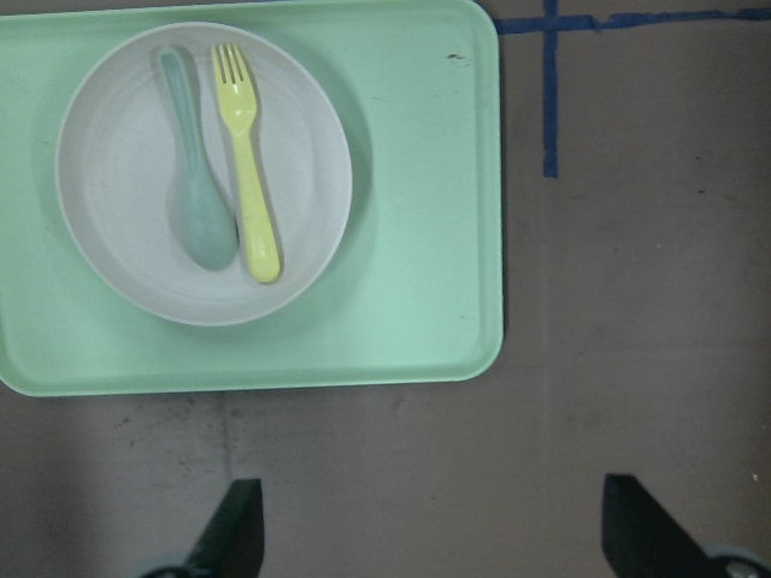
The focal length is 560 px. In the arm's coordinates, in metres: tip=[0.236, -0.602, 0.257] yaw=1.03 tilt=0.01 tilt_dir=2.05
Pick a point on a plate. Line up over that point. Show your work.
Plate: at (118, 161)
Spot straight below the gripper: (405, 334)
Gap right in the image ≈ -0.198 m
Gap up in the image ≈ 0.128 m
Image right, in the arm's axes = (cos(yaw), sin(yaw)) = (cos(1.03), sin(1.03)) = (0.515, 0.857)
Image up, in the arm's axes = (-sin(yaw), cos(yaw)) = (-0.857, 0.515)
Move = gap right * image right + gap up * image up = -0.198 * (0.515, 0.857) + 0.128 * (-0.857, 0.515) = (-0.212, -0.104) m
New position = tip + move = (0.236, -0.602) + (-0.212, -0.104) = (0.024, -0.706) m
Length of the move = sqrt((-0.212)^2 + (-0.104)^2) = 0.236 m
Lined up to begin with (within 0.02 m)? 0.236 >= 0.02, so no
